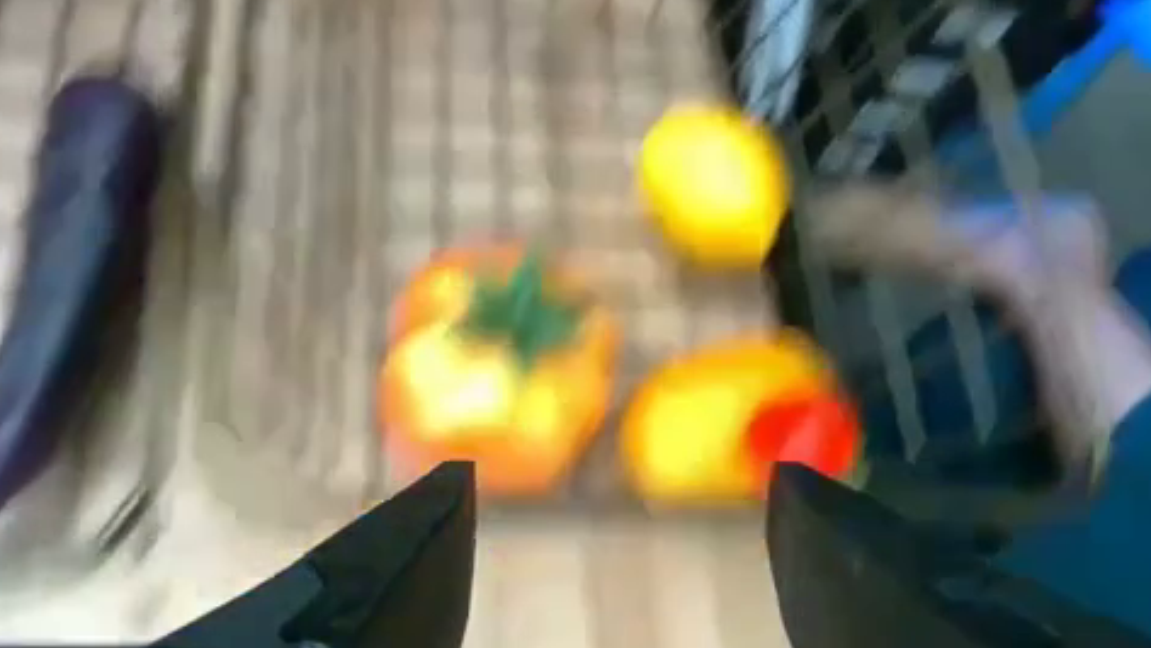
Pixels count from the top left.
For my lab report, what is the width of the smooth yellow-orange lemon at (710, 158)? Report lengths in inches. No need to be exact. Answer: 2
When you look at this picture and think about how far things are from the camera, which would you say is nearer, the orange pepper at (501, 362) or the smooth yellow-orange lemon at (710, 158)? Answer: orange pepper
